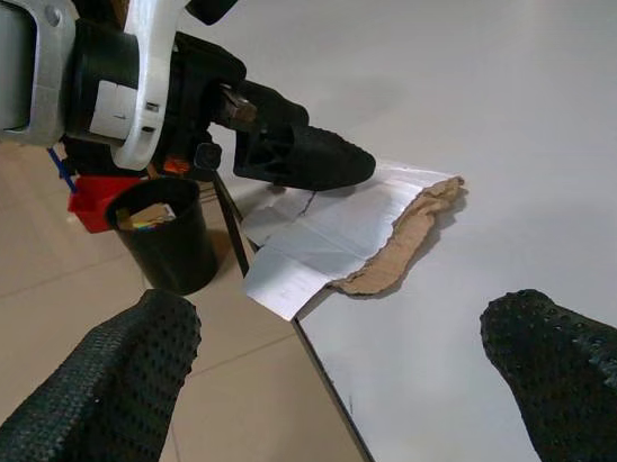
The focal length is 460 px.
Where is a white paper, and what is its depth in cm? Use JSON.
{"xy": [314, 236], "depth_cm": 23.0}
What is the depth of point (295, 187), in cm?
23.3
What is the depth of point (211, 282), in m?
1.13
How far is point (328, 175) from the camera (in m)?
0.23
